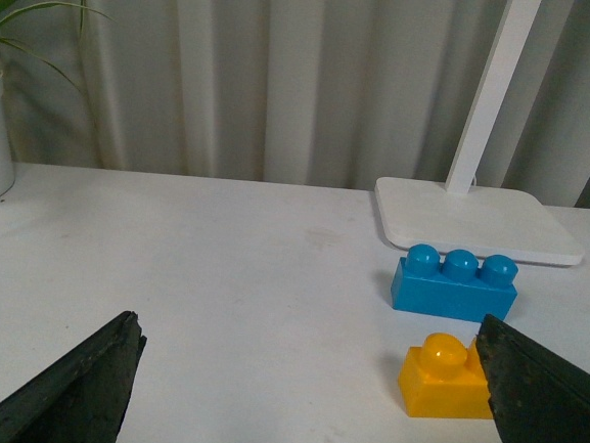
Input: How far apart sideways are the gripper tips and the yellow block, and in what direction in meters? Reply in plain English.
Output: About 0.104 m to the right, I think.
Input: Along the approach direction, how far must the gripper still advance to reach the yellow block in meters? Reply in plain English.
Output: Around 0.106 m forward.
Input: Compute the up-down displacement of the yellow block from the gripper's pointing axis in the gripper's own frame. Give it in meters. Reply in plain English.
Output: 0.139 m down in the tool frame.
